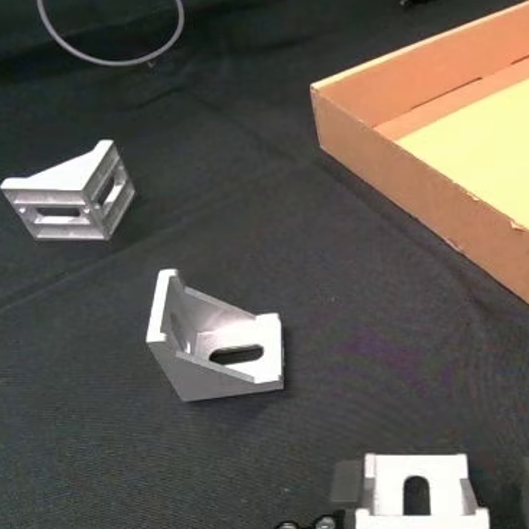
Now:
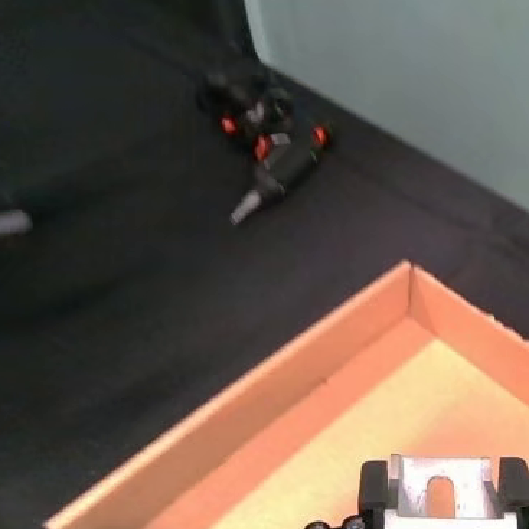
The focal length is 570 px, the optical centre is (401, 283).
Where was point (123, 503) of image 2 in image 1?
[353, 94]
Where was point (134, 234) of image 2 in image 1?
[327, 12]
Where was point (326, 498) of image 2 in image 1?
[488, 128]
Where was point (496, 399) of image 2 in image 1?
out of view
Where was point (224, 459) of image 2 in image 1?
[411, 106]
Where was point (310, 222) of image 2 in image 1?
[461, 9]
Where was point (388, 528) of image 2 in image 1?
on the gripper
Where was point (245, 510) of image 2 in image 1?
[430, 130]
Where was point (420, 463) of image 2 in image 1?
on the gripper
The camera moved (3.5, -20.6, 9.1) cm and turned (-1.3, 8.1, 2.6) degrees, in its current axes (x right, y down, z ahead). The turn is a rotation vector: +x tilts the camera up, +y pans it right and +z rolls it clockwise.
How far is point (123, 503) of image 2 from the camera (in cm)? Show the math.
In image 1: (353, 94)
Lens distortion: small
Without the rotation = (353, 94) rotated by (1.3, -8.1, -2.6) degrees = (260, 79)
Shift in y = 79 - 503 = -424 px
Pixels from centre = 79 - 283 = -204 px
Depth = (focal length * move down - pixels from centre * move ahead) / shift = (570 * (-20.6) - (-204) * 9.1) / (-424) = (-11742 - (-1856.4)) / (-424) = -9885.6 / (-424) = 23.3 cm
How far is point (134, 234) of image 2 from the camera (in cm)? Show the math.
In image 1: (327, 12)
Lens distortion: small
Without the rotation = (327, 12) rotated by (1.3, -8.1, -2.6) degrees = (228, -7)
Shift in y = -7 - 234 = -241 px
Pixels from centre = -7 - 283 = -290 px
Depth = (focal length * move down - pixels from centre * move ahead) / shift = (570 * (-20.6) - (-290) * 9.1) / (-241) = (-11742 - (-2639)) / (-241) = -9103 / (-241) = 37.8 cm
